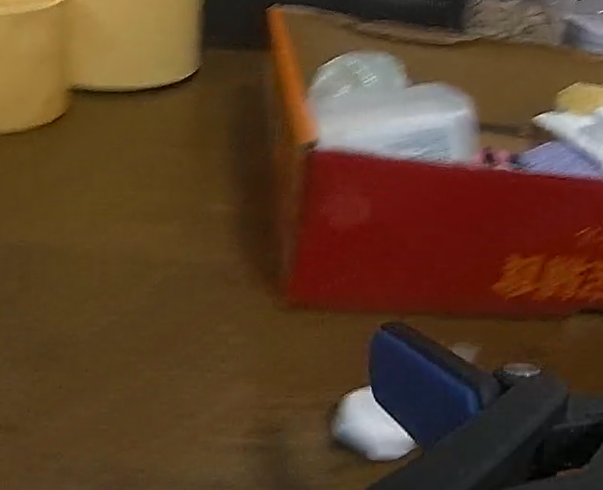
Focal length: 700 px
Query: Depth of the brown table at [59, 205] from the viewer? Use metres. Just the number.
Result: 0.325
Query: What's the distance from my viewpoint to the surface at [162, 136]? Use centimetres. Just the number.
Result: 40.9
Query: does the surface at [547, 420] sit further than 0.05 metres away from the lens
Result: yep
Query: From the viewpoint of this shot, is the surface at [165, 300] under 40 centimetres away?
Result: yep
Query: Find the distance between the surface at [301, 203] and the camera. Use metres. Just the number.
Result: 0.256
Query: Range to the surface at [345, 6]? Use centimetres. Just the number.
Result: 59.2
